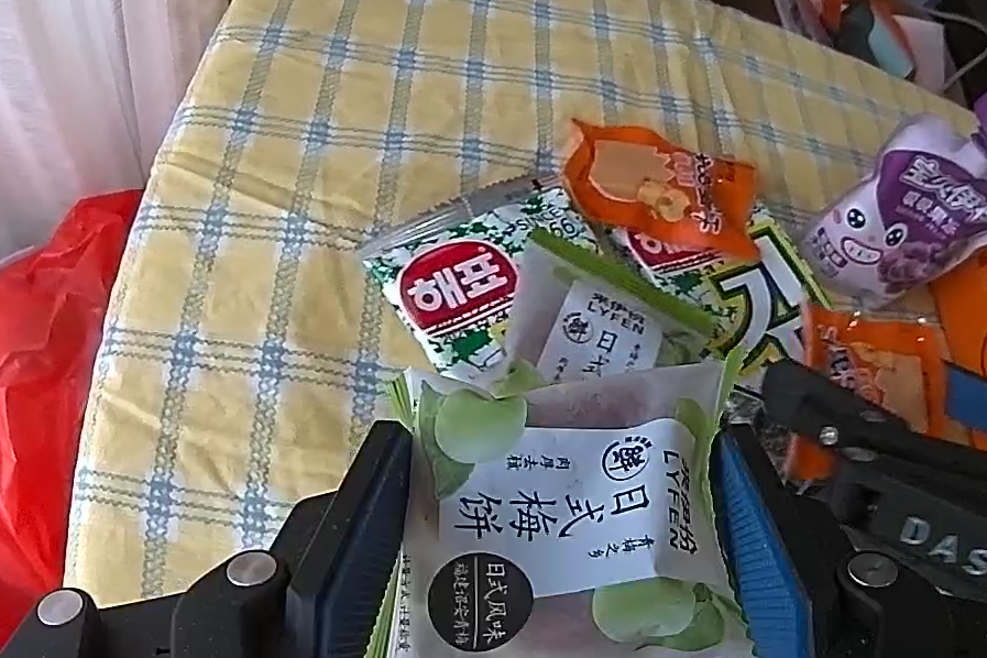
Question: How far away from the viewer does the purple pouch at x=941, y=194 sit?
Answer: The camera is 23.2 cm from the purple pouch at x=941, y=194.

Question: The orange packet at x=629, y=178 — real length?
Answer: It's about 7.5 cm long.

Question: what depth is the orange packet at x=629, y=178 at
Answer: It's about 24.7 cm away.

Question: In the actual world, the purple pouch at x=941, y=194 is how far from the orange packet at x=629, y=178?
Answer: It's about 12.2 cm.

